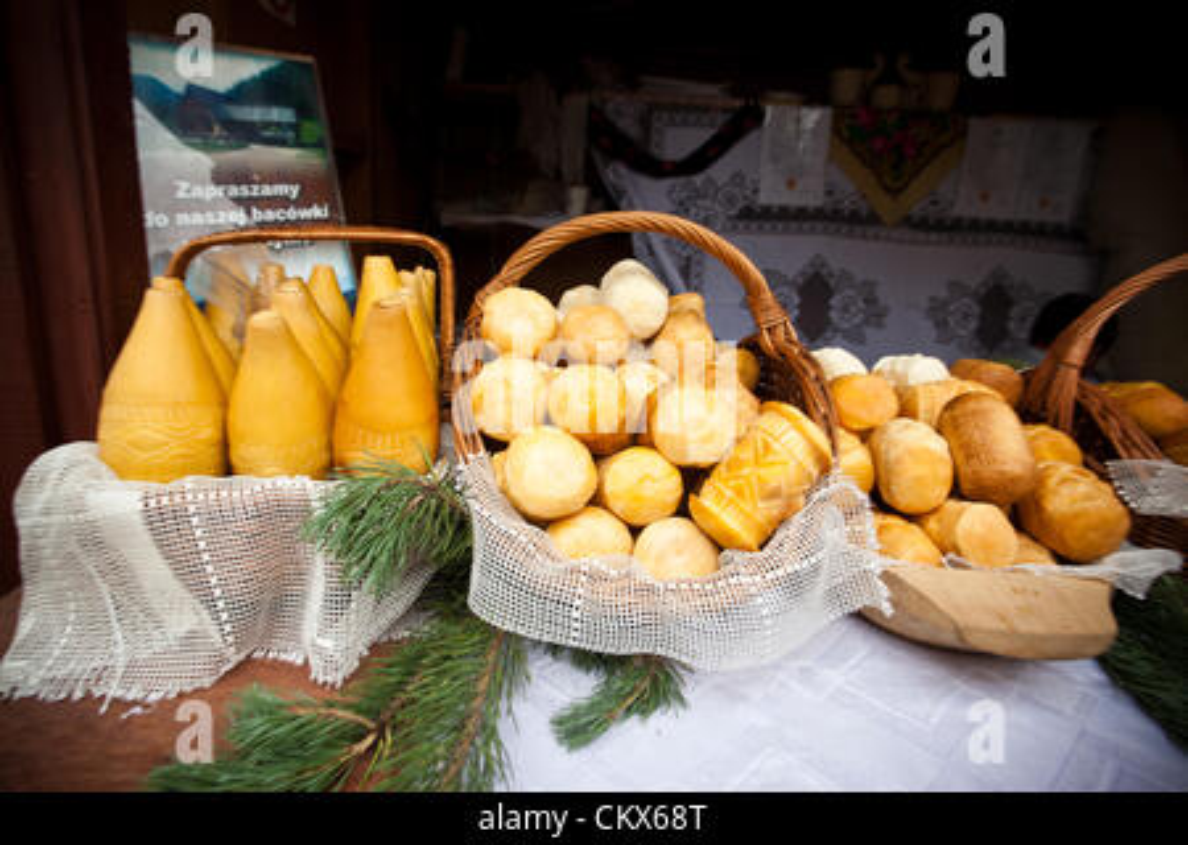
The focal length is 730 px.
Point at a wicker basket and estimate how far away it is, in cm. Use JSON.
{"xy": [632, 598], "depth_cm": 60.3}
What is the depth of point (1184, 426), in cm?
90.1
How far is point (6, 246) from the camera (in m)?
0.84
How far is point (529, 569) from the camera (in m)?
0.62
